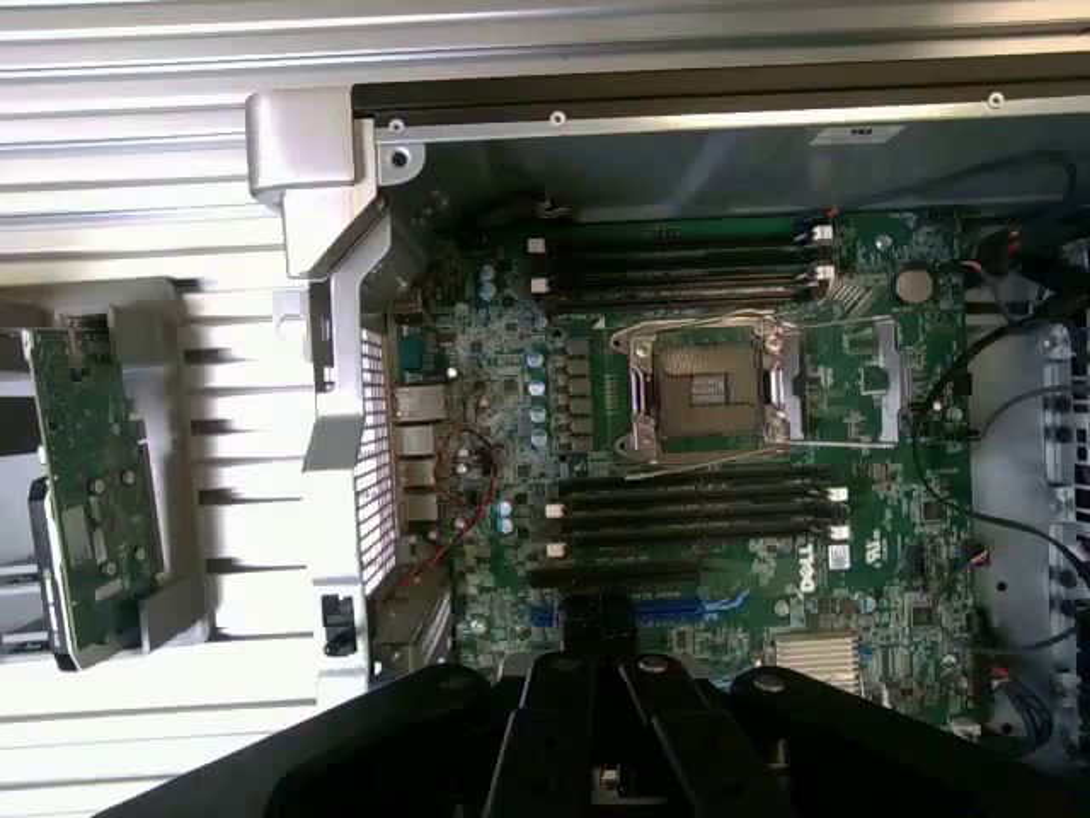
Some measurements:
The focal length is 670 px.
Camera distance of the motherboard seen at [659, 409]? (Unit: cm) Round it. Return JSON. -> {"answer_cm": 36}
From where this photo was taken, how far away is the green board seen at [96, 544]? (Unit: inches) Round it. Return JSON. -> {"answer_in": 12}
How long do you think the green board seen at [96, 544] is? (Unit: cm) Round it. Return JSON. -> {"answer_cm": 15}
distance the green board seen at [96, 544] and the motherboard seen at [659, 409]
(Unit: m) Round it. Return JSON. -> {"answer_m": 0.28}
